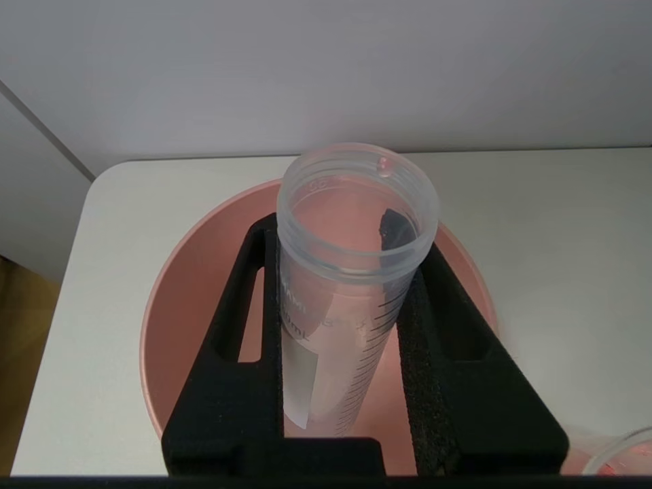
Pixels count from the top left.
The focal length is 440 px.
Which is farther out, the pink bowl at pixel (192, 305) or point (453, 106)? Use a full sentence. In this photo, of the pink bowl at pixel (192, 305) and point (453, 106), the more distant one is point (453, 106).
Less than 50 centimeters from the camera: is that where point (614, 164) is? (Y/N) Y
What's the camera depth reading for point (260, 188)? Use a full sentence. The picture puts point (260, 188) at a depth of 21.0 centimeters.
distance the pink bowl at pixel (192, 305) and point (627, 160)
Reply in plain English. Straight-line distance, the pink bowl at pixel (192, 305) to point (627, 160): 28.5 centimeters.
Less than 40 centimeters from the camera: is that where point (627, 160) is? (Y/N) Y
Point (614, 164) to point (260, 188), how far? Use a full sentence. Point (260, 188) lies at a distance from point (614, 164) of about 23.4 centimeters.
